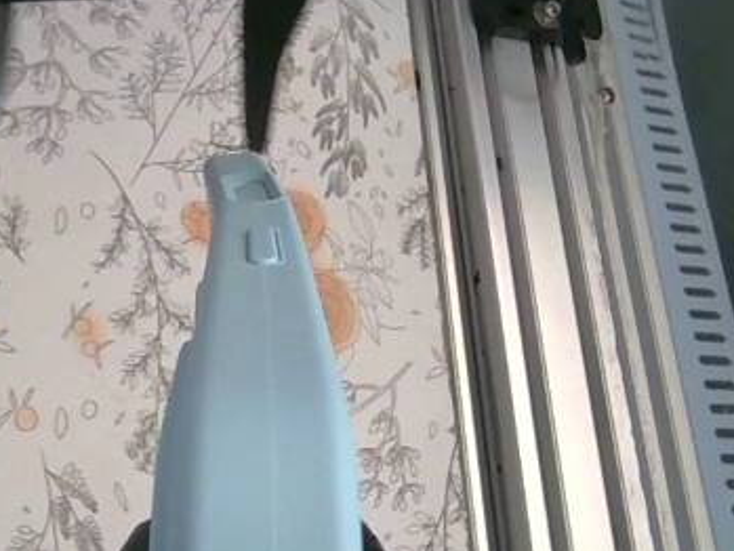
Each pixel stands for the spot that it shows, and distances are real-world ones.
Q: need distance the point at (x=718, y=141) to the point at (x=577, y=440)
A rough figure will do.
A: about 0.19 meters
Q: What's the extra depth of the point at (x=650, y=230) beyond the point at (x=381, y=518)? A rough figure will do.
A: about 0.10 meters
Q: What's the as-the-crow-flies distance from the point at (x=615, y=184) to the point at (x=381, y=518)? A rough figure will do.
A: about 0.21 meters
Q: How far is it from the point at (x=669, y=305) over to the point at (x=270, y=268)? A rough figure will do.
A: about 0.39 meters
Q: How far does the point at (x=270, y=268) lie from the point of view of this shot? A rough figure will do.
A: about 0.09 meters
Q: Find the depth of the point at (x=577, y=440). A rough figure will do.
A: about 0.40 meters
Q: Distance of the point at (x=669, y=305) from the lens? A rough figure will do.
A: about 0.45 meters
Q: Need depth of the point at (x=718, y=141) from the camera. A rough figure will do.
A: about 0.50 meters
